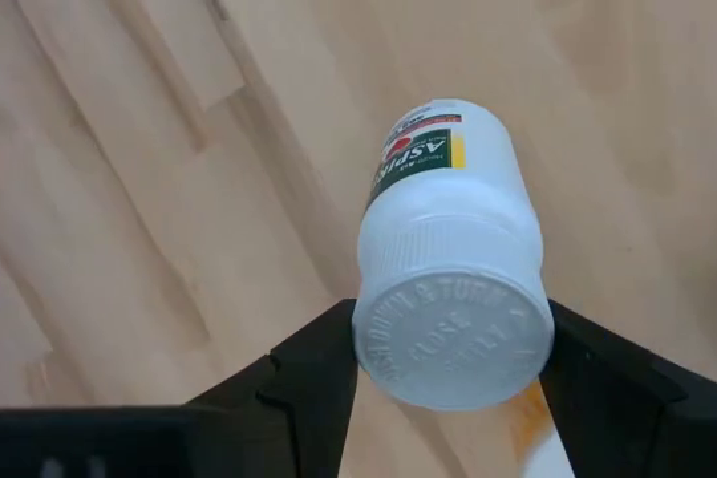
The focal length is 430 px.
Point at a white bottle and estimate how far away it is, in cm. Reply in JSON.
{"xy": [453, 314], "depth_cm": 8.6}
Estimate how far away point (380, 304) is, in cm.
8.6
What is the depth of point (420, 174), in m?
0.107
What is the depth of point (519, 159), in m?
0.183
